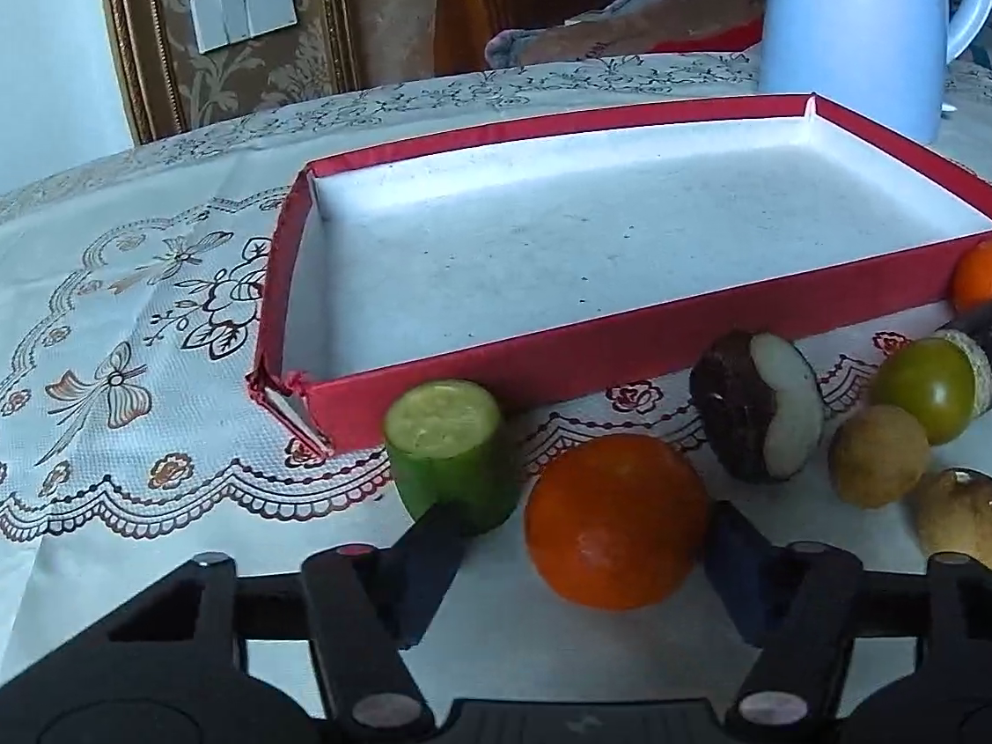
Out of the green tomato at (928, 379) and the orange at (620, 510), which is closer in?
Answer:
the orange
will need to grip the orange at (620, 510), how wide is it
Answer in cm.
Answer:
about 3.8 cm
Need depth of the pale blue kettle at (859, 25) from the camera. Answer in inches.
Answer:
about 15.3 in
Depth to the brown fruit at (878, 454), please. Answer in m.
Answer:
about 0.163 m
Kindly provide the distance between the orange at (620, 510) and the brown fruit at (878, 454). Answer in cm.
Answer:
about 7.8 cm
